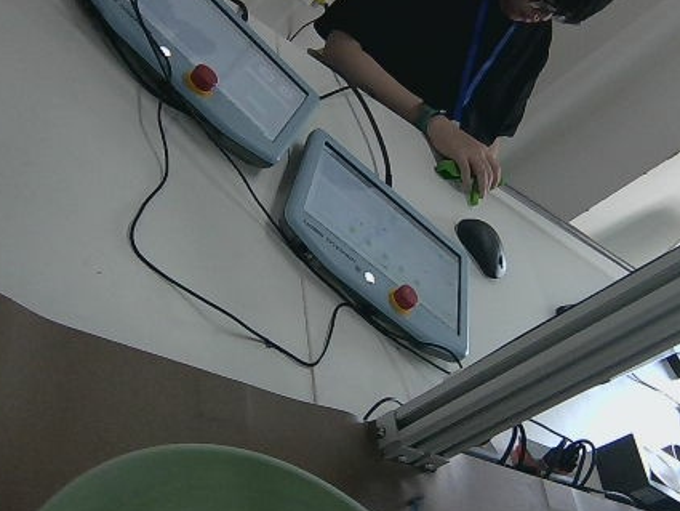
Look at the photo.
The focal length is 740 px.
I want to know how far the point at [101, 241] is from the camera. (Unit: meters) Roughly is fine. About 0.66 meters.
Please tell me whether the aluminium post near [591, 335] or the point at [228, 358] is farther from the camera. The point at [228, 358].
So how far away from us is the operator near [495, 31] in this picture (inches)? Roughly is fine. About 58 inches.
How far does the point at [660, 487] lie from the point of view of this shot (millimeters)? About 1044 millimeters.
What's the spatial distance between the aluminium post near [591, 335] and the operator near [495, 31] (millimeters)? About 1104 millimeters.
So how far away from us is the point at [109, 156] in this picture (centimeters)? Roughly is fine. About 72 centimeters.
